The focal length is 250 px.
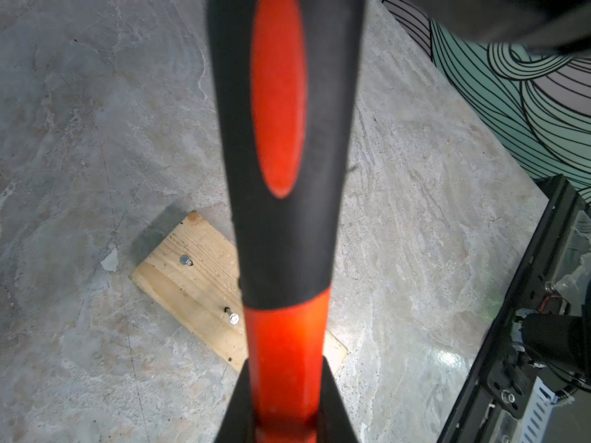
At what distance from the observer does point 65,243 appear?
0.228m

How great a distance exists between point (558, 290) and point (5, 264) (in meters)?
0.705

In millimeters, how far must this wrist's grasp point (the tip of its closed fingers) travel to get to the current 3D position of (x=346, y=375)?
228

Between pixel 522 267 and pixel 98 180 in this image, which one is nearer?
pixel 98 180

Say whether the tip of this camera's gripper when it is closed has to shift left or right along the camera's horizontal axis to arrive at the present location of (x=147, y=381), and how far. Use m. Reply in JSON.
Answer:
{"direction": "left", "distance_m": 0.134}

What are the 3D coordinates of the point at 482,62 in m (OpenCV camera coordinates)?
(0.333, -0.266, 0.462)

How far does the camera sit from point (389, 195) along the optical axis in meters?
0.359

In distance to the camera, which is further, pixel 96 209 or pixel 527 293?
pixel 527 293

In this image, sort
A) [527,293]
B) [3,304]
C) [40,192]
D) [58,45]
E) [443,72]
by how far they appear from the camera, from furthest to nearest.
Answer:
1. [443,72]
2. [527,293]
3. [58,45]
4. [40,192]
5. [3,304]

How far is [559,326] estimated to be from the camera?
326mm

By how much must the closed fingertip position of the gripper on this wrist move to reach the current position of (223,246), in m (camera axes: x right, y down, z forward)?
(-0.065, -0.030, 0.139)

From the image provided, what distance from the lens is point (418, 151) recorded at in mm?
394

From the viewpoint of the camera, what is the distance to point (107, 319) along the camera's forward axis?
225mm

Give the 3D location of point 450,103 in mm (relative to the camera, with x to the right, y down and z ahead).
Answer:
(266, -190, 442)

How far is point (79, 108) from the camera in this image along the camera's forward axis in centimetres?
25.8

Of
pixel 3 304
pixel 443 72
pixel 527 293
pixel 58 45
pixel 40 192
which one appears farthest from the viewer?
pixel 443 72

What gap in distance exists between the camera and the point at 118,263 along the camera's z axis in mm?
237

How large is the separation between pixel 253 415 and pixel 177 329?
0.208m

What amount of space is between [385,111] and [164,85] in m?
0.310

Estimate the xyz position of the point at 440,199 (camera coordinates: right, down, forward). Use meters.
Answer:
(0.219, -0.030, 0.386)

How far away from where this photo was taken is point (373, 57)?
0.408 metres

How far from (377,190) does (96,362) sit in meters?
0.363

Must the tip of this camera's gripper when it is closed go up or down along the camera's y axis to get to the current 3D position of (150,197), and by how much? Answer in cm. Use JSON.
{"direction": "up", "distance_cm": 7.6}

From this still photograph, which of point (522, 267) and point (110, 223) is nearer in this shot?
point (110, 223)

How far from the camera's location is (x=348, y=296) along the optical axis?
305 millimetres

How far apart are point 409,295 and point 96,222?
371mm

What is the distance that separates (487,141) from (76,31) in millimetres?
610
